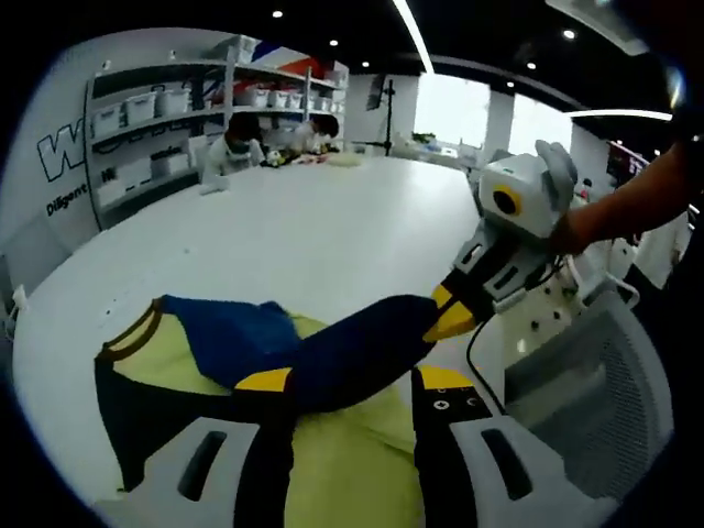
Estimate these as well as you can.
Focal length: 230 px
Input: Order point 277,162 and point 272,262 by distance to the camera: which is closest?
Output: point 272,262
Input: How far is point 163,298 from where the picture was taken? I need it in centimetres. Leave out the unit.
Output: 27.0
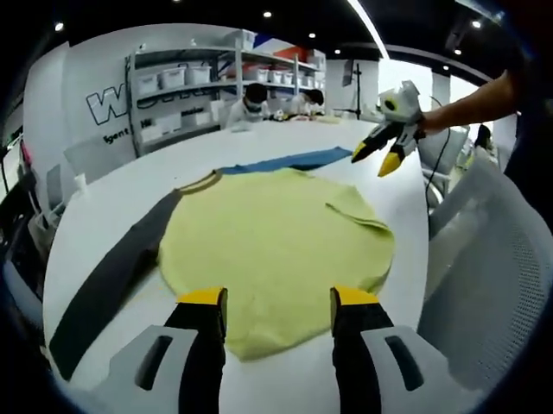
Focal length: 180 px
Input: Order point 314,310 and point 373,64 by distance to the camera: which is closest?
Output: point 314,310
Input: How far is point 324,329 from where the picture was taken? I need it in centimetres. Leave out the unit.
Output: 14.0
